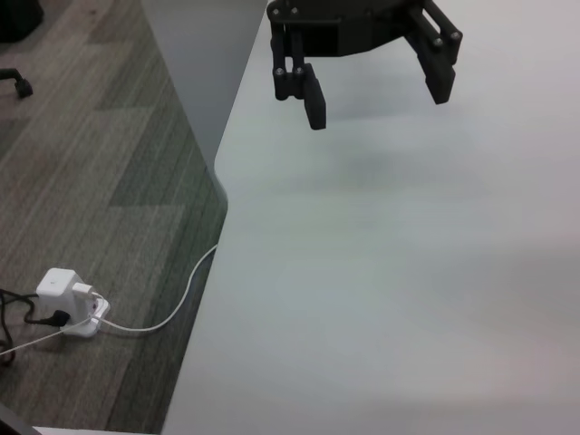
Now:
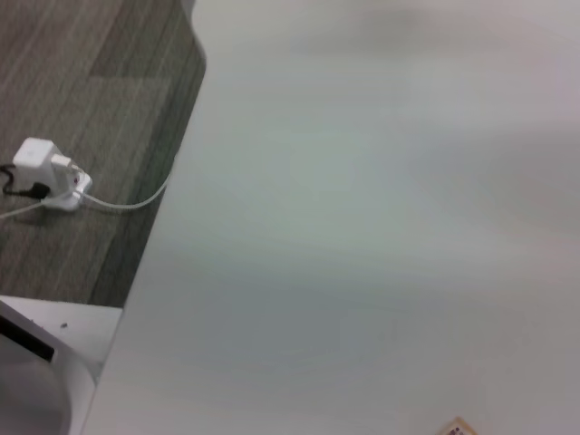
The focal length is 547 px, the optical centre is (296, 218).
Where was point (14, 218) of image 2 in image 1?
[34, 347]
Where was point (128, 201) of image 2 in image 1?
[144, 324]
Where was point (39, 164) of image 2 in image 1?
[61, 292]
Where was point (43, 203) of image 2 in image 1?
[62, 331]
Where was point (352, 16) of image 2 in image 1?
[348, 161]
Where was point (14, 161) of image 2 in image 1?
[38, 291]
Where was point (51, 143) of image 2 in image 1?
[73, 272]
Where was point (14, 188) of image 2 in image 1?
[34, 317]
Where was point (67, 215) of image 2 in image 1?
[85, 341]
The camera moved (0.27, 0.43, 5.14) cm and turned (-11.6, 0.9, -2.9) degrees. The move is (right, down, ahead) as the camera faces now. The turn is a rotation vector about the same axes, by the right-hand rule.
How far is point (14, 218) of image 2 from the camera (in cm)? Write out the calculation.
Match in image 1: (34, 347)
Lens distortion: small
Without the rotation = (34, 347) rotated by (11.6, -0.9, 2.9) degrees = (26, 221)
Shift in x = 26 - 14 = 12 px
Pixels from centre = 26 - 296 = -270 px
Depth = (focal length × move right - pixels from centre × move ahead) / shift = (547 × 0.27 - (-270) × 5.14) / 12 = (147.69 - (-1387.8)) / 12 = 1535.49 / 12 = 128.0 cm
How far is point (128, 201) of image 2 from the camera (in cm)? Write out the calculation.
Match in image 1: (144, 324)
Lens distortion: small
Without the rotation = (144, 324) rotated by (11.6, -0.9, 2.9) degrees = (135, 204)
Shift in x = 135 - 128 = 7 px, too small to triangulate
Depth by eye ≈ 127.0 cm
